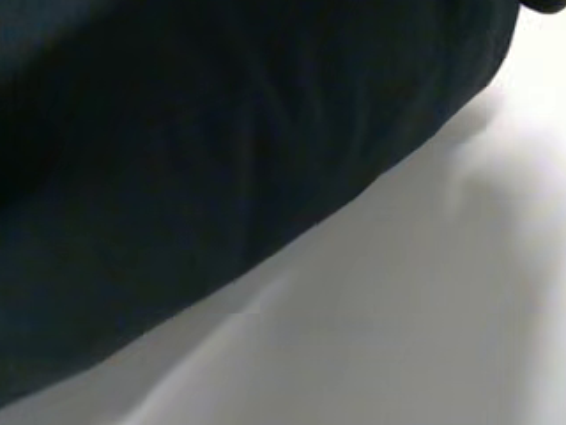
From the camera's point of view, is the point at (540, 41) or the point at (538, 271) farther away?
The point at (540, 41)
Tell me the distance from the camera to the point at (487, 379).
About 14.9 centimeters
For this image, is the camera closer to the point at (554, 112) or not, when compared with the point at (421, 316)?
No
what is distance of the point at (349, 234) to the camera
About 17.4 centimeters
